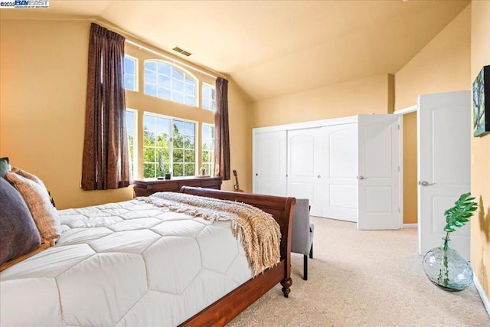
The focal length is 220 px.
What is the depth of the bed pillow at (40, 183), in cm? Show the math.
Opposite edges: (10, 167), (55, 204)
Actual size ≈ 39.3 cm
Apparent size = √((55 - 10)² + (204 - 167)²) = 58 px
Distance = focal length · actual size / apparent size = 220 · 39.3 / 58 = 149.1 cm
